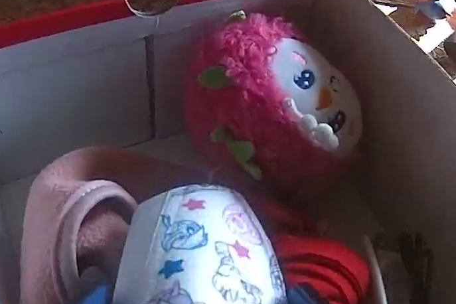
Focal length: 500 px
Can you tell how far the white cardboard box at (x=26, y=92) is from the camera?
That's 23.5cm.
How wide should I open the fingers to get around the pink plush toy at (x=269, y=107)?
My estimate is 8.7cm.
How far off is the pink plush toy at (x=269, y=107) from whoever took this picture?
It's 20.8cm away.
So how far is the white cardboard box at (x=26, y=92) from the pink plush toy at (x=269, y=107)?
Estimated: 12.1cm.
